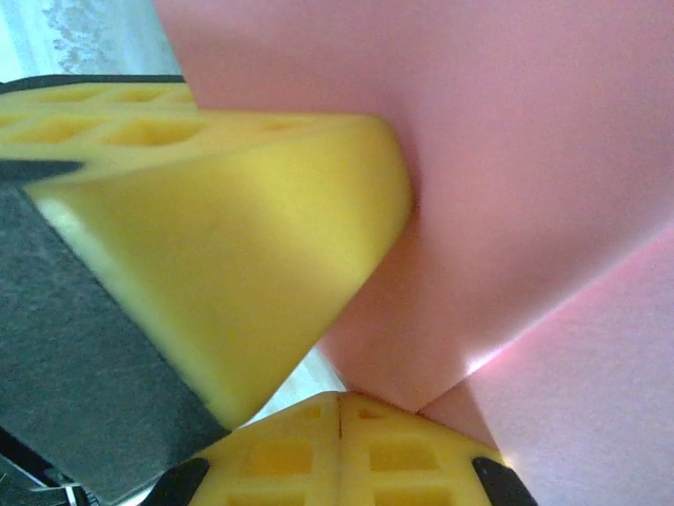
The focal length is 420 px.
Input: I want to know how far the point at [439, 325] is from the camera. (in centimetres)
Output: approx. 6.5 cm
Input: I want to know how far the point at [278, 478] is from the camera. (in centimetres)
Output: approx. 5.8 cm
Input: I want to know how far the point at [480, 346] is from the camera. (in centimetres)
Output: approx. 6.2 cm
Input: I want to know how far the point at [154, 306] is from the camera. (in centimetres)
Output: approx. 3.9 cm
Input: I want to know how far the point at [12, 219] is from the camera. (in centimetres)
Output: approx. 3.4 cm
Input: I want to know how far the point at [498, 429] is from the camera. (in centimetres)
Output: approx. 6.6 cm
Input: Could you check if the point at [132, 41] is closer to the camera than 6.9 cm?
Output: no
